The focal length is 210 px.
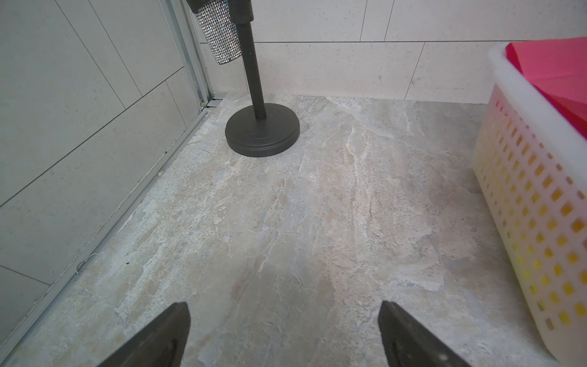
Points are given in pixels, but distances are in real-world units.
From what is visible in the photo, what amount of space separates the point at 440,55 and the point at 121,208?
0.521m

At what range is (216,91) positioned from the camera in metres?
0.437

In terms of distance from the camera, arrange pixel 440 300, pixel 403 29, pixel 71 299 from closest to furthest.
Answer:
1. pixel 440 300
2. pixel 71 299
3. pixel 403 29

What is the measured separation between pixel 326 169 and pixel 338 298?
0.454ft

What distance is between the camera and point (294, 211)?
218mm

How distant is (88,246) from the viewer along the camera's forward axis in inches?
8.69

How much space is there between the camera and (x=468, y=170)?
23.6 cm

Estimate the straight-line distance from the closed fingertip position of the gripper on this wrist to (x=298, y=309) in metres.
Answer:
0.074

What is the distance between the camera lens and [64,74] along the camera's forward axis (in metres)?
0.222

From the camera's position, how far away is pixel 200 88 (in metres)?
0.416

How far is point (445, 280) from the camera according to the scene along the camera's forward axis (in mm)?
164

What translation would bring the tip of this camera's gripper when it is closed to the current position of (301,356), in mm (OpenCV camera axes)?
(10, 57, 46)

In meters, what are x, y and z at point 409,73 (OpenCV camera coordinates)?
(0.209, -0.185, 0.350)

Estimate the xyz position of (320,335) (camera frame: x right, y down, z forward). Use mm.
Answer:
(24, 99, 148)

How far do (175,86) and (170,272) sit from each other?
31.7 cm

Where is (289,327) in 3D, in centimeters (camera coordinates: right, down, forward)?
(0.1, 9.6, 15.3)

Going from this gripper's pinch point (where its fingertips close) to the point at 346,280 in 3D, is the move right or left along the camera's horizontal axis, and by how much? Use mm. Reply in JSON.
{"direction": "right", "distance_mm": 48}

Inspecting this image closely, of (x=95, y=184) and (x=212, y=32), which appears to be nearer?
(x=212, y=32)

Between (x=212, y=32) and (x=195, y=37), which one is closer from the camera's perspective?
(x=212, y=32)

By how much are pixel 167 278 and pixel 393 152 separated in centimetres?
28.3

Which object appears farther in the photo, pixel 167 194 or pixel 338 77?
pixel 338 77

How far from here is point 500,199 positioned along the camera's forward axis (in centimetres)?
17.7

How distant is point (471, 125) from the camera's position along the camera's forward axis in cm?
28.7

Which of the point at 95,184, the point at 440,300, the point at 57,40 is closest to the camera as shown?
the point at 440,300

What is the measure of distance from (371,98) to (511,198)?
0.278 m

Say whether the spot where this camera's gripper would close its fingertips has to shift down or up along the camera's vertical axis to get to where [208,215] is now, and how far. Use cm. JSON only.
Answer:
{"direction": "up", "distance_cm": 2.4}

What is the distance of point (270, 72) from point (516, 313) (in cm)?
43.7
